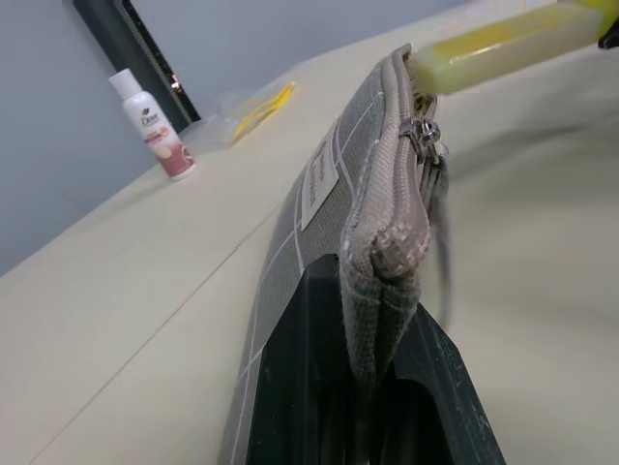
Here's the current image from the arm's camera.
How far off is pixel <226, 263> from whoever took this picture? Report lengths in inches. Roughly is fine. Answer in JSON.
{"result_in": 11}
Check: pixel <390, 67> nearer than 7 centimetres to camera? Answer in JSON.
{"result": false}
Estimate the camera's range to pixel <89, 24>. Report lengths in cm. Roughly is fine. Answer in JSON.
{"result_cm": 82}
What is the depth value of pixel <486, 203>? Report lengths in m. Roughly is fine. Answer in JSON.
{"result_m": 0.19}
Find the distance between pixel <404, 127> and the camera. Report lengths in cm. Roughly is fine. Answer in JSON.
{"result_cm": 9}
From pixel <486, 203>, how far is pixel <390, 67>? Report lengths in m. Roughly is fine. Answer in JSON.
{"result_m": 0.09}
